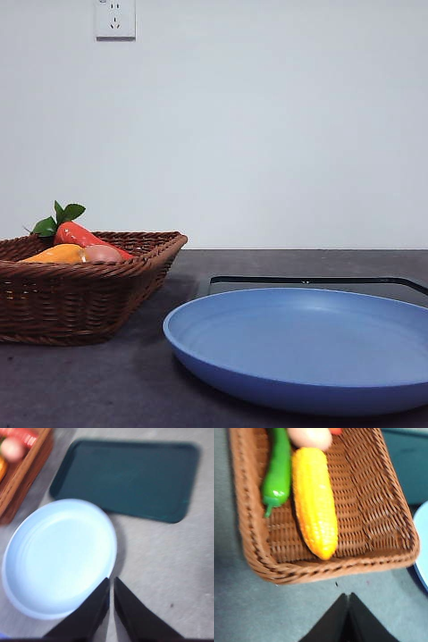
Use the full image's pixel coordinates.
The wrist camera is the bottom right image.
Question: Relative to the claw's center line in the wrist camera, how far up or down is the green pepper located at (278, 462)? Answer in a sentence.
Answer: To line the gripper up with the green pepper located at (278, 462) in its own frame, it must move 43 mm up.

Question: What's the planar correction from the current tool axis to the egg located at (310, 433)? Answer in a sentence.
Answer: Depth aside, aligning with the egg located at (310, 433) needs a move of 50 mm left and 75 mm up.

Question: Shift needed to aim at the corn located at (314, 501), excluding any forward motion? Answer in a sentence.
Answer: Aligning the claw with the corn located at (314, 501) in the tool frame takes 39 mm left and 5 mm up.

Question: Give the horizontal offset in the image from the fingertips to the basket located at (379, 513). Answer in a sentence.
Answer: The lateral shift required before the jaws line up with the basket located at (379, 513) is 40 mm right.

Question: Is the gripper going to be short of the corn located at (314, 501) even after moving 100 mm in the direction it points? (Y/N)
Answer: Y

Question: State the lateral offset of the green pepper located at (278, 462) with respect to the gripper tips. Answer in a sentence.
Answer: Measured sideways from the fingers, the position of the green pepper located at (278, 462) is 82 mm left.

